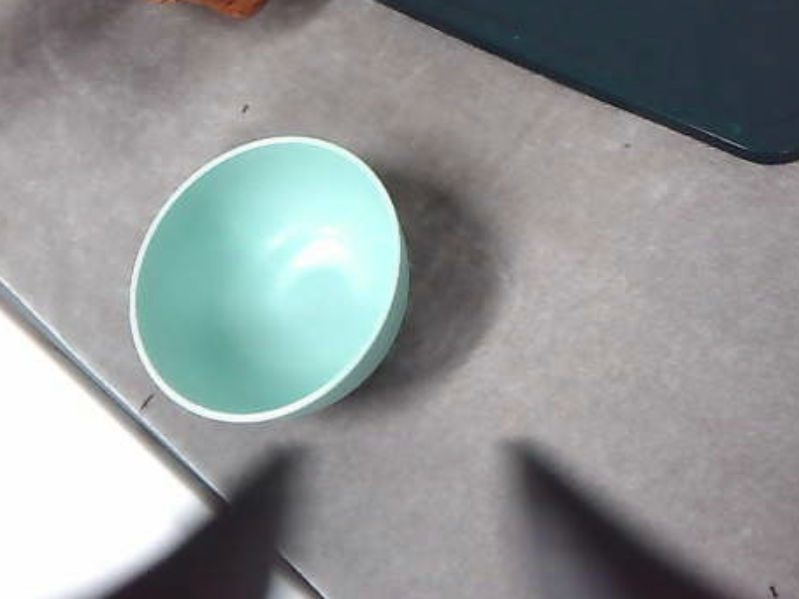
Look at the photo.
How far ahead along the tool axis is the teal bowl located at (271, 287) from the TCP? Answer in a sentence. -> The approach-axis offset between the TCP and the teal bowl located at (271, 287) is 23.8 cm.
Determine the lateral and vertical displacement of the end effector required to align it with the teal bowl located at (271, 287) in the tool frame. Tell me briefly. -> Go 6.1 cm left and 6.7 cm down.
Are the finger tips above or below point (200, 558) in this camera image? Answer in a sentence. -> The finger tips appear above point (200, 558) in the camera image.
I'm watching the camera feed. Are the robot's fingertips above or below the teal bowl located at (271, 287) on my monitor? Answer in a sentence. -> The robot's fingertips appear below the teal bowl located at (271, 287) in the image.
